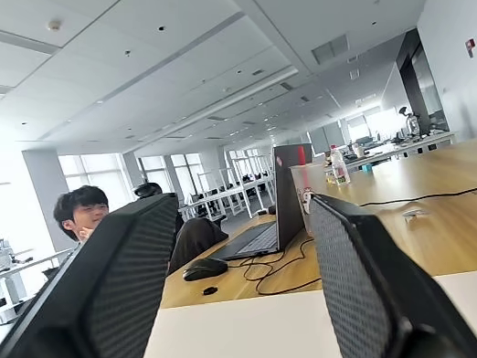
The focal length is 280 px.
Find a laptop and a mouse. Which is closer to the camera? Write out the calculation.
Laptop: at (247, 247), depth ≈ 72.0 cm
Mouse: at (206, 268), depth ≈ 62.8 cm
Comparison: 62.8 < 72.0
Closer to the camera: mouse
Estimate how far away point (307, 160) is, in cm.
67.8
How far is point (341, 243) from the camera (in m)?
0.071
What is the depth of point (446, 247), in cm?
40.2
